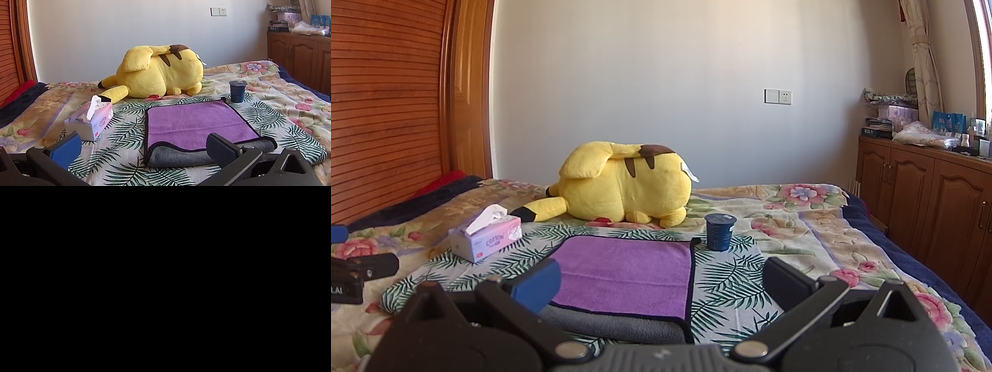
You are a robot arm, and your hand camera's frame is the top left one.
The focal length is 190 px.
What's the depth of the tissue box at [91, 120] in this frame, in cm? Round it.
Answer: I'd say 48 centimetres.
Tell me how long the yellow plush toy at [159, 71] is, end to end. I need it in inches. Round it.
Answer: Probably 15 inches.
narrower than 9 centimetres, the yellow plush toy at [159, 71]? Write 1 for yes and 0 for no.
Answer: 0
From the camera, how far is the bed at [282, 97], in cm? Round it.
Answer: 66 centimetres or so.
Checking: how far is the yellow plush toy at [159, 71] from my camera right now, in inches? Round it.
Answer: 32 inches, roughly.
